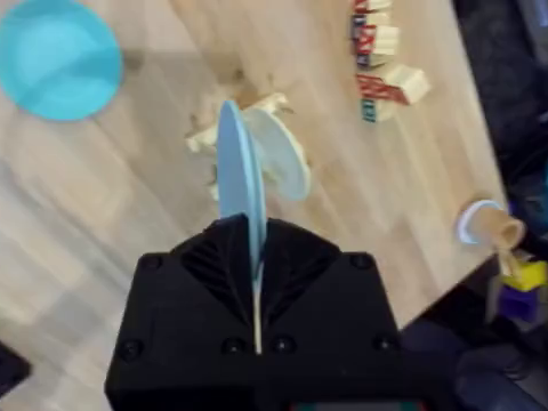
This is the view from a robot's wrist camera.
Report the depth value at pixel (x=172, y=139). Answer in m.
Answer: 0.472 m or so.
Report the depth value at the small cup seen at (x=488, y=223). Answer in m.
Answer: Maybe 0.673 m.
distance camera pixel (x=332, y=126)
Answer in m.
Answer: About 0.549 m from the camera.
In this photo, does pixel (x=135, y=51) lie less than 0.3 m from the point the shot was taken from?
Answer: nope
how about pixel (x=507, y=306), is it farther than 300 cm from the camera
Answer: nope
